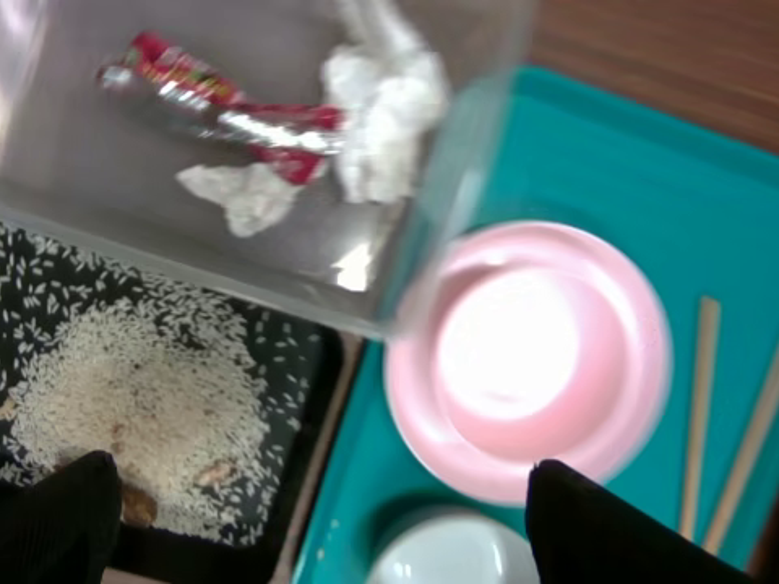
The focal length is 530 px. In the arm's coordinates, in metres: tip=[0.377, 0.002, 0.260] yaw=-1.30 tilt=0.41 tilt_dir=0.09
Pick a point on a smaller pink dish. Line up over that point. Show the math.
Smaller pink dish: at (528, 370)
Spot straight below the gripper: (295, 324)
Gap right in the image ≈ 0.146 m
Gap up in the image ≈ -0.025 m
Image right, in the arm's axes = (cos(yaw), sin(yaw)) = (cos(-1.30), sin(-1.30)) = (0.267, -0.964)
Image up, in the arm's axes = (-sin(yaw), cos(yaw)) = (0.964, 0.267)
Move = gap right × image right + gap up × image up = 0.146 × (0.267, -0.964) + (-0.025) × (0.964, 0.267) = (0.015, -0.147) m
New position = tip + move = (0.377, 0.002) + (0.015, -0.147) = (0.392, -0.145) m
Length of the move = √(0.015² + (-0.147)²) = 0.148 m
Lined up already (within 0.02 m)? 0.148 ≥ 0.02, so no
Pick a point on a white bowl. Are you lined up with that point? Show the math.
White bowl: at (456, 549)
Spot straight below the gripper: (295, 324)
Gap right in the image ≈ 0.114 m
Gap up in the image ≈ -0.156 m
Image right, in the arm's axes = (cos(yaw), sin(yaw)) = (cos(-1.30), sin(-1.30)) = (0.267, -0.964)
Image up, in the arm's axes = (-sin(yaw), cos(yaw)) = (0.964, 0.267)
Move = gap right × image right + gap up × image up = 0.114 × (0.267, -0.964) + (-0.156) × (0.964, 0.267) = (-0.120, -0.152) m
New position = tip + move = (0.377, 0.002) + (-0.120, -0.152) = (0.257, -0.150) m
Length of the move = √((-0.120)² + (-0.152)²) = 0.194 m
Lined up (within 0.02 m)? 0.194 ≥ 0.02, so no
